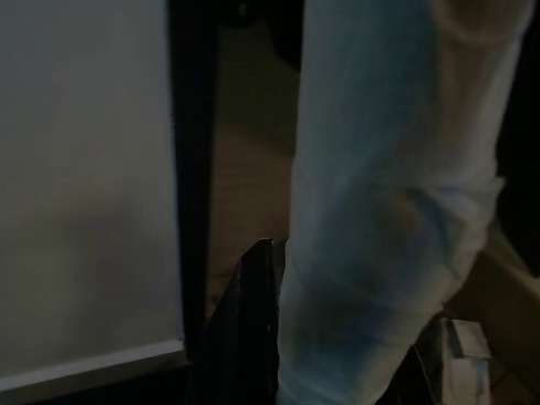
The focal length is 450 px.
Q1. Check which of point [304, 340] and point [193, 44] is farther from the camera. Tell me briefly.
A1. Probably point [193, 44].

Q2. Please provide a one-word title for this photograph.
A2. Dimness

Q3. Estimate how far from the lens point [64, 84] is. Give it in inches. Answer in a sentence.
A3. It's roughly 13.2 inches from the lens.

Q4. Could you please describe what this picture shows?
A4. The picture shows a dark, blurry scene with a long, pale, wrinkled, bluish-white form on the right, a flat grey panel on the left, and dark shapes and a brown surface between and around them.

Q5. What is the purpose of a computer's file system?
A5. A file system organizes how data is stored and retrieved on a storage device.

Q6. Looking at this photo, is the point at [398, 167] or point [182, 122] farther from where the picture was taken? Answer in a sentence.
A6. Point [182, 122] is further away.

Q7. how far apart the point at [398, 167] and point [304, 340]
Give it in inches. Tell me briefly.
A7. approx 1.0 inches

